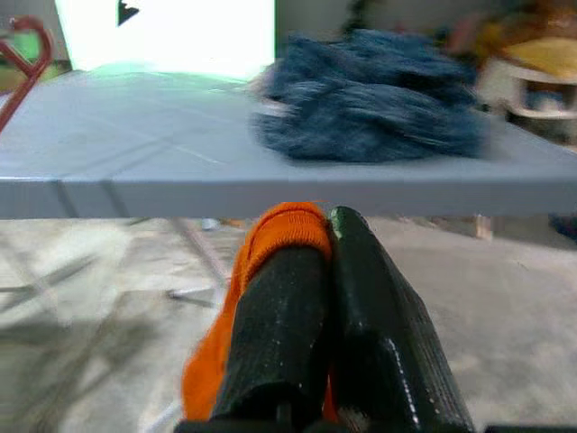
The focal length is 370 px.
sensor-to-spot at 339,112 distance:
14.4 inches.
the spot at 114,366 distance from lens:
40.0 inches.
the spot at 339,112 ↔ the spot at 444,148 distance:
4.7 inches.
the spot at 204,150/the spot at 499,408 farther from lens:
The spot at 499,408.
